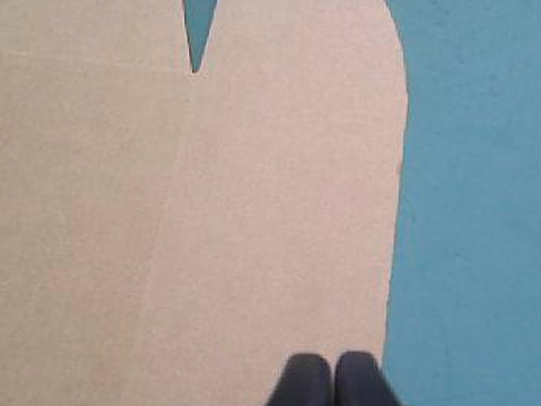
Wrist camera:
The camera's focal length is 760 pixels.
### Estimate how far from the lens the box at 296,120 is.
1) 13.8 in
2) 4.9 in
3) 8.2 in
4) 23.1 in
1

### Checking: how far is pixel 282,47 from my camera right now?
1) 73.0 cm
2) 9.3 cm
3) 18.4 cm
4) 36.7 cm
4

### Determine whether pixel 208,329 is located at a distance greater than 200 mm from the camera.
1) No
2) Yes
2

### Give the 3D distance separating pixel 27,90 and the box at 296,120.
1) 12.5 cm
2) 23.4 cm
1

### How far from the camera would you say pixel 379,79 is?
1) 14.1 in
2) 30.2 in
1

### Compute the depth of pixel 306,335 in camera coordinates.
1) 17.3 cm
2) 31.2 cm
2

